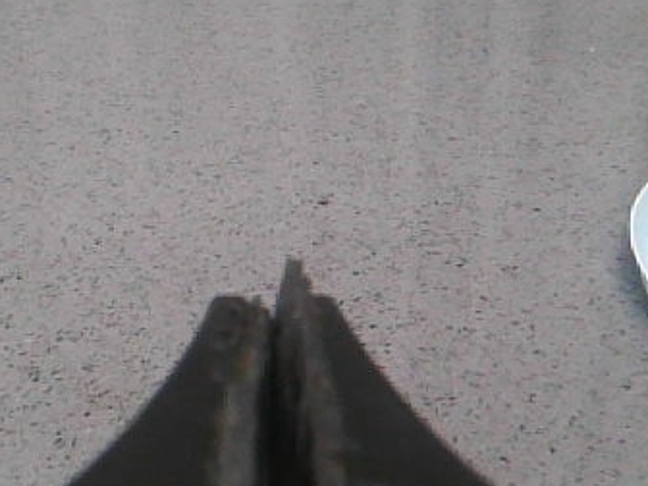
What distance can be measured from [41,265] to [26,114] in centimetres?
14.3

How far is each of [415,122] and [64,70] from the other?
0.22m

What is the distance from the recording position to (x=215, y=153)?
48.0cm

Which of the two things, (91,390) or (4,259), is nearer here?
(91,390)

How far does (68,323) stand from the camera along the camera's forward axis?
0.37 m

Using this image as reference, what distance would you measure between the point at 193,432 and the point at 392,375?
10.66 inches

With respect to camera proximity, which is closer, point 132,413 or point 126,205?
point 132,413

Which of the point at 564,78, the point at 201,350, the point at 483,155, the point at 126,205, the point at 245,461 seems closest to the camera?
the point at 245,461

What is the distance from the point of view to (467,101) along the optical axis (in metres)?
0.53

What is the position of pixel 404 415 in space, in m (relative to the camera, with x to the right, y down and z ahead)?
(0.007, 0.016, 0.092)

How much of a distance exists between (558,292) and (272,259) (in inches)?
4.65

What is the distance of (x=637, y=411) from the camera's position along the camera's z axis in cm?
34.0

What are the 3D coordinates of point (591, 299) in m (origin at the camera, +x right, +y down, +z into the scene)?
(0.106, 0.022, 0.387)

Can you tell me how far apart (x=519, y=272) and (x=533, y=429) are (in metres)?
0.09

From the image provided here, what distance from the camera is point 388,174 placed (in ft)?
1.52

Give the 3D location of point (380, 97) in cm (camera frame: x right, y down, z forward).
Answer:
(3.2, -8.2, 53.1)

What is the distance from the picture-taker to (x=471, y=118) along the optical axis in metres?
0.51

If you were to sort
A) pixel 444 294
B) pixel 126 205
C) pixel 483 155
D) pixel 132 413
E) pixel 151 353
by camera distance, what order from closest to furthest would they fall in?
1. pixel 132 413
2. pixel 151 353
3. pixel 444 294
4. pixel 126 205
5. pixel 483 155

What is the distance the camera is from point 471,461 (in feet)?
1.05

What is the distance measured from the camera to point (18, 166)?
0.47 m

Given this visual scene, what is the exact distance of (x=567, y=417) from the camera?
0.34 meters

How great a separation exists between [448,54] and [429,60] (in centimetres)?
1.6

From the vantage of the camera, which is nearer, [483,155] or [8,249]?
[8,249]
